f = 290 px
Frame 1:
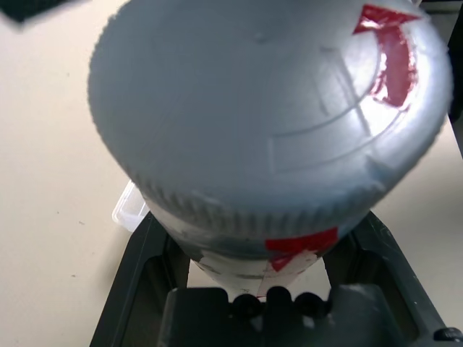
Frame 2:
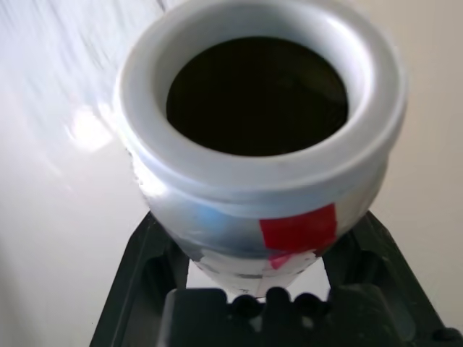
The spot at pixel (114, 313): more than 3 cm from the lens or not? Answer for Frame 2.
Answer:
Yes.
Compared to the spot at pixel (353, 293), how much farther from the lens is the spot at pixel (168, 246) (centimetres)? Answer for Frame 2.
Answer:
Depth difference is 2.1 cm.
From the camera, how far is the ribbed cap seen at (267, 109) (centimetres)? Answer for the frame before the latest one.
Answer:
The camera is 4.9 cm from the ribbed cap seen at (267, 109).
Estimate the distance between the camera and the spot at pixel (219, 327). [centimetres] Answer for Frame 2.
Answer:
Its depth is about 5.7 cm.
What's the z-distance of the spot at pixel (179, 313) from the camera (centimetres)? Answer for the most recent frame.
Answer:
Roughly 6.0 cm.
